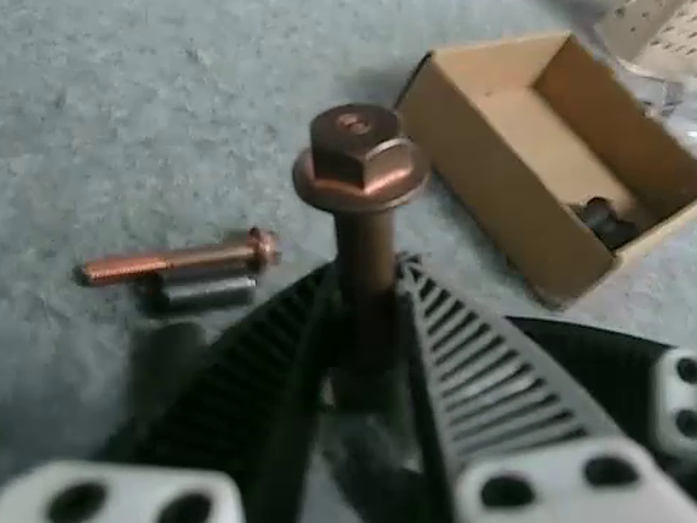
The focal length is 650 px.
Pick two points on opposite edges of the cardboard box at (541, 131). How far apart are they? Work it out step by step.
Real size ≈ 15.0 cm
Edges: (472, 46), (641, 253)
Size in pixels = √((641 − 472)² + (253 − 46)²) = 267 px
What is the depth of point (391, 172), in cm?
10.3
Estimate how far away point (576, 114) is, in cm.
45.9
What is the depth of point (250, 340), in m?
0.108
